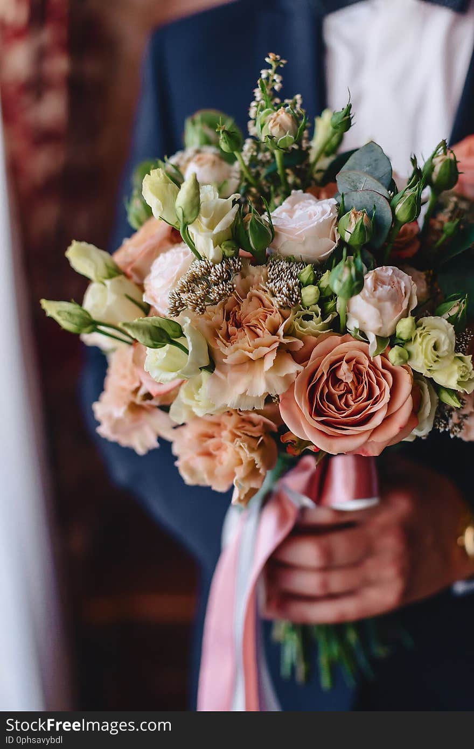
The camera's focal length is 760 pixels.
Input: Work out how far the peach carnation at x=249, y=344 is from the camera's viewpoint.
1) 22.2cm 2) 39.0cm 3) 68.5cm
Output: 2)
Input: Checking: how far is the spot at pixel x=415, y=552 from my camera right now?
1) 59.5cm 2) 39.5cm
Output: 1)
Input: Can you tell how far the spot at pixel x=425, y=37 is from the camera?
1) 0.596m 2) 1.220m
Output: 1)
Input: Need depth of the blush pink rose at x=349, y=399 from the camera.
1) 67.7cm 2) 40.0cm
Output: 2)
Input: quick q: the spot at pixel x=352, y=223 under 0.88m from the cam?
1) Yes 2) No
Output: 1)
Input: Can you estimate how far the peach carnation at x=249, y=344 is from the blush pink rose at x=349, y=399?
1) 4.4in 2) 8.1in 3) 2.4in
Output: 3)
